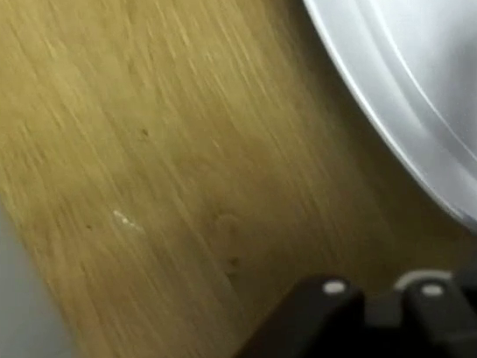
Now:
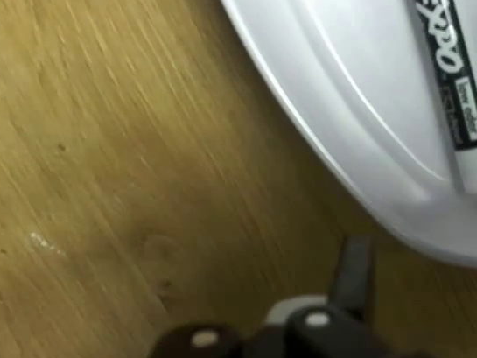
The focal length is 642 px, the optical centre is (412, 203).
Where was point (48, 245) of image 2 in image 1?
[128, 222]
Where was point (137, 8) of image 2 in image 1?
[218, 6]
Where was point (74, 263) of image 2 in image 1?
[151, 239]
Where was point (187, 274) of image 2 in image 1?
[252, 252]
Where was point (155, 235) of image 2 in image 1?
[224, 215]
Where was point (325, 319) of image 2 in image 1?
on the gripper
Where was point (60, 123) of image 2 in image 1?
[145, 110]
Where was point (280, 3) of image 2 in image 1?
[348, 1]
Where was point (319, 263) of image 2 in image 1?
[374, 246]
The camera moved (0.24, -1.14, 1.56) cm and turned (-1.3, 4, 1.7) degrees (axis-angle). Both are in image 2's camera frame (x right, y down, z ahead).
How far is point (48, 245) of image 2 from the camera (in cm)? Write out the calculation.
Match in image 1: (128, 222)
Lens distortion: small
Without the rotation = (128, 222) rotated by (1.3, -4, -1.7) degrees = (73, 217)
Shift in y = 217 - 245 = -28 px
Pixels from centre = 217 - 203 = 14 px
Depth = (focal length · move down - pixels from centre · move ahead) / shift = (642 · (-1.14) - 14 · 1.56) / (-28) = (-731.88 - 21.84) / (-28) = -753.72 / (-28) = 26.9 cm
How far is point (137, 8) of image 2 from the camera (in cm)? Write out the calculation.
Match in image 1: (218, 6)
Lens distortion: small
Without the rotation = (218, 6) rotated by (1.3, -4, -1.7) degrees = (160, -8)
Shift in x = 160 - 137 = 23 px
Pixels from centre = 160 - 412 = -252 px
Depth = (focal length · move right - pixels from centre · move ahead) / shift = (642 · 0.24 - (-252) · 1.56) / 23 = (154.08 - (-393.12)) / 23 = 547.2 / 23 = 23.8 cm
